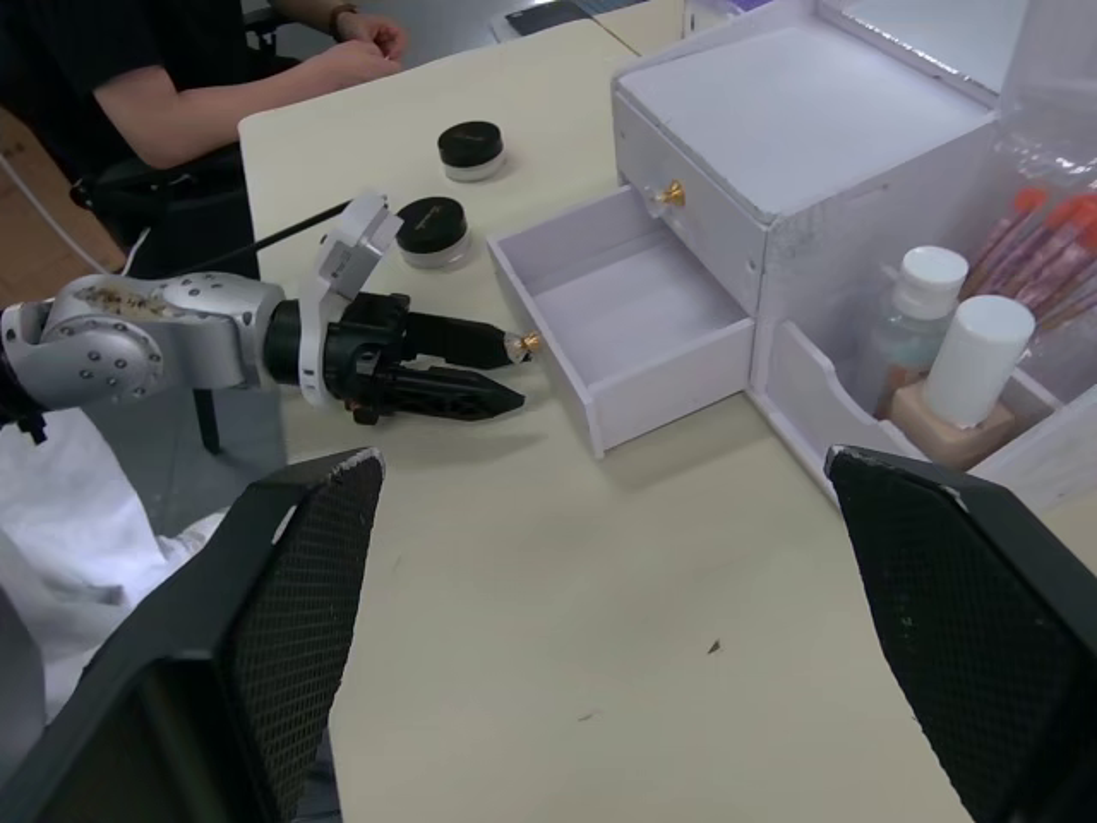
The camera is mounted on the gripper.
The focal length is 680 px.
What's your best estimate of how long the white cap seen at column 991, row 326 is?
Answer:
48mm
